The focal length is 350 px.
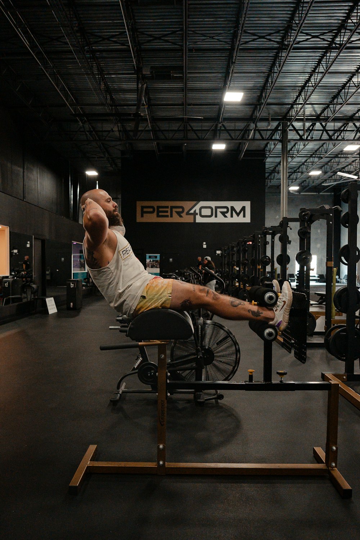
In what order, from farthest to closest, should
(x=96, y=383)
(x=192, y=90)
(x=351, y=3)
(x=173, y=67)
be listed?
1. (x=192, y=90)
2. (x=173, y=67)
3. (x=351, y=3)
4. (x=96, y=383)

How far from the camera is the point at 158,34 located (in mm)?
7066

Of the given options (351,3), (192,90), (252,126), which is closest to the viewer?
(351,3)

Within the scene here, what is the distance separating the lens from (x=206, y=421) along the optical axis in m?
2.56

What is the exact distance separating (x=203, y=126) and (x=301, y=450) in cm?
1161

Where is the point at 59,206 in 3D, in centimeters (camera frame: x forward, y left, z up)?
(1266, 440, 233)

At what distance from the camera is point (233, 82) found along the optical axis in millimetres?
8945

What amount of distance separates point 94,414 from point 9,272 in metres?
6.00

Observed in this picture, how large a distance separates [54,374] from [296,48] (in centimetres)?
789

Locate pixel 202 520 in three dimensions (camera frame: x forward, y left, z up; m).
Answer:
(1.54, -0.10, -1.12)

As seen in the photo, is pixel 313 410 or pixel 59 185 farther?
pixel 59 185

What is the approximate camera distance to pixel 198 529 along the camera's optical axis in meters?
1.49

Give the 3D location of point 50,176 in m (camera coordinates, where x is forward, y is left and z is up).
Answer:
(11.99, 4.47, 3.22)

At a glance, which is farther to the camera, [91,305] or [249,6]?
[91,305]

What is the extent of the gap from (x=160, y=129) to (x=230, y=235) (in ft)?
15.7

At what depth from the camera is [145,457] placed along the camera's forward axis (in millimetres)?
2051

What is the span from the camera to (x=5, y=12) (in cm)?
588

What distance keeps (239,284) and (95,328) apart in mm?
4620

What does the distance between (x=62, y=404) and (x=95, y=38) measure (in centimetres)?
736

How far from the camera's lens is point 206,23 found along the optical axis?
22.2 ft

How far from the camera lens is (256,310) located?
6.37 feet

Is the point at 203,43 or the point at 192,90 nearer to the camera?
the point at 203,43

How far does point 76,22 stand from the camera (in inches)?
260
